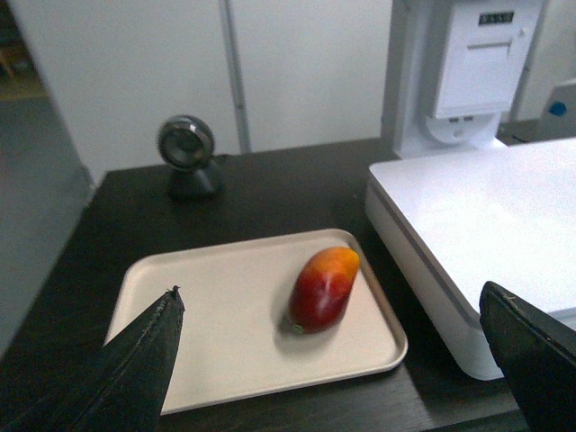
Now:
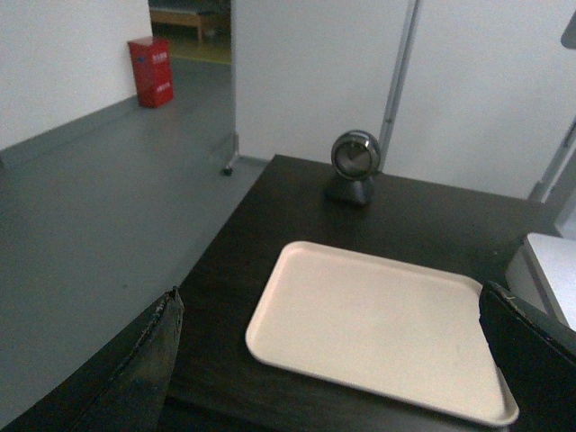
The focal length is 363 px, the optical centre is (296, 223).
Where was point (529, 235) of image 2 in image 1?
[371, 166]
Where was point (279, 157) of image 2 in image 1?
[111, 174]
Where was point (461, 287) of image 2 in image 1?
[329, 241]
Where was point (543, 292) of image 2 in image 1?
[395, 216]
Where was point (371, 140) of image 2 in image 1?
[196, 124]
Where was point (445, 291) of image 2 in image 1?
[315, 251]
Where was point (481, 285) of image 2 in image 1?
[349, 233]
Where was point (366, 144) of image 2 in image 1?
[192, 128]
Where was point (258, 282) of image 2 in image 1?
[106, 323]
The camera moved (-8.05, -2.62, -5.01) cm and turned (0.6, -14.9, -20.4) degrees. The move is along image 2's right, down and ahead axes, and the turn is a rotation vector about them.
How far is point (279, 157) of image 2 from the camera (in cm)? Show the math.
In image 1: (111, 174)
Lens distortion: small
Corrected for the turn = (111, 174) rotated by (-0.6, 14.9, 20.4) degrees = (241, 141)
Parallax in x = 241 − 279 = -38 px
Pixels from centre = 241 − 296 = -55 px
Depth = (focal length × move right − pixels from centre × move ahead) / parallax = (363 × (-8.05) − (-55) × (-5.01)) / (-38) = (-2922.15 − 275.55) / (-38) = -3197.7 / (-38) = 84.1 cm
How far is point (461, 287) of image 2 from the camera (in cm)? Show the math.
In image 1: (329, 241)
Lens distortion: small
Corrected for the turn = (329, 241) rotated by (-0.6, 14.9, 20.4) degrees = (417, 274)
Parallax in x = 417 − 461 = -44 px
Pixels from centre = 417 − 296 = 121 px
Depth = (focal length × move right − pixels from centre × move ahead) / parallax = (363 × (-8.05) − 121 × (-5.01)) / (-44) = (-2922.15 − (-606.21)) / (-44) = -2315.94 / (-44) = 52.6 cm
